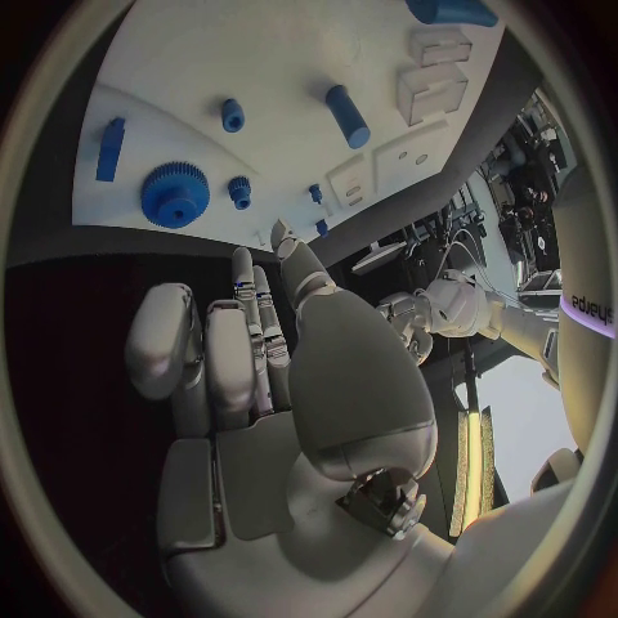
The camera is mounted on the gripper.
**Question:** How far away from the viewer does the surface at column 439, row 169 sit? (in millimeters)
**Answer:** around 243 mm

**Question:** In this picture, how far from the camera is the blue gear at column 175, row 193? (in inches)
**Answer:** around 4.1 in

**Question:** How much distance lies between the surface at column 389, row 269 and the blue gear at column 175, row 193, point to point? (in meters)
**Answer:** around 2.475 m

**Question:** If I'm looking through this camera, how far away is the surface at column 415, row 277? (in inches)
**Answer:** around 79.5 in

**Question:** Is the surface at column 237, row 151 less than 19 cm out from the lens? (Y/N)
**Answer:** Y

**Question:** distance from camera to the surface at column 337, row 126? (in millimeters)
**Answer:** around 127 mm

